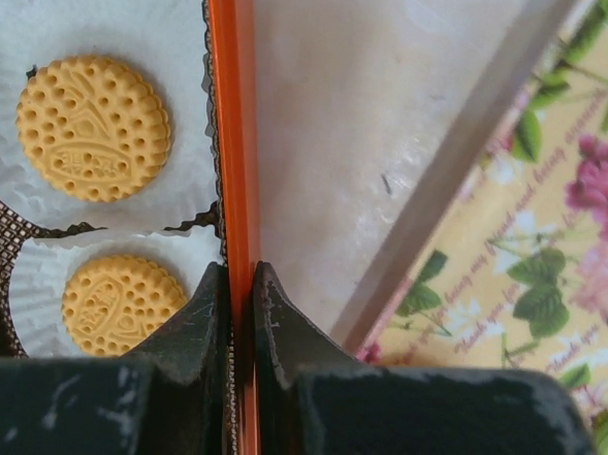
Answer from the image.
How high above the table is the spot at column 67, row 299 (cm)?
1.6 centimeters.
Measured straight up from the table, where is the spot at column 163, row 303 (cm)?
1.7 centimeters.
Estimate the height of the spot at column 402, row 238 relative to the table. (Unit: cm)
0.0 centimeters.
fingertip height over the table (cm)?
1.9 centimeters.
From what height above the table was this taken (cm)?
15.1 centimeters.
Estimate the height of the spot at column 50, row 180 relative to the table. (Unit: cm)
1.5 centimeters.
